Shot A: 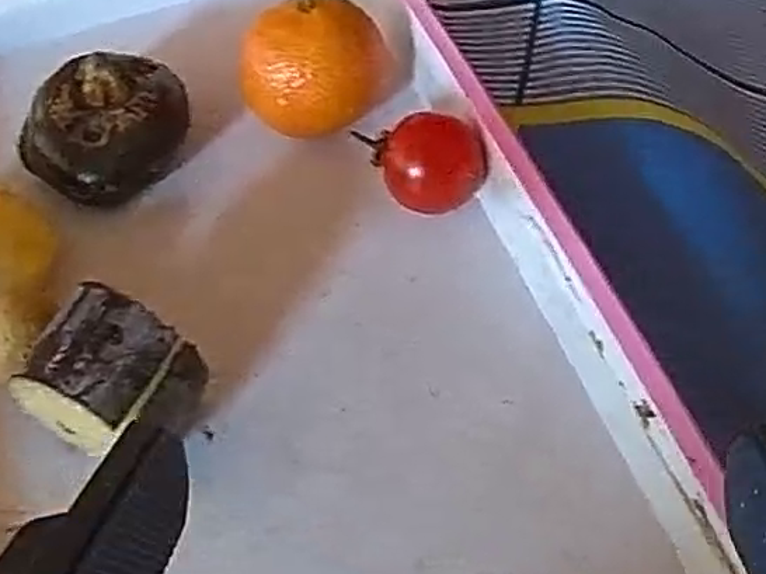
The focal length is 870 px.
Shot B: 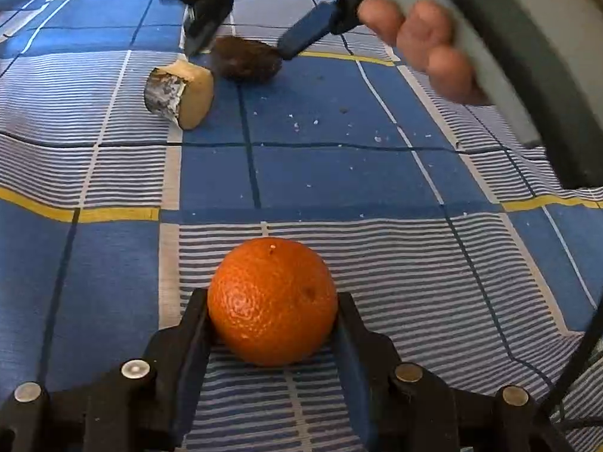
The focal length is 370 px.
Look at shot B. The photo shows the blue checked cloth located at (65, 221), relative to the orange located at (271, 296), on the left.
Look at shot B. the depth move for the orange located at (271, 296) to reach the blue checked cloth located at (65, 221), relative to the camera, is farther
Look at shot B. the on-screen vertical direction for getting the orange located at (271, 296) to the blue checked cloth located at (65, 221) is up
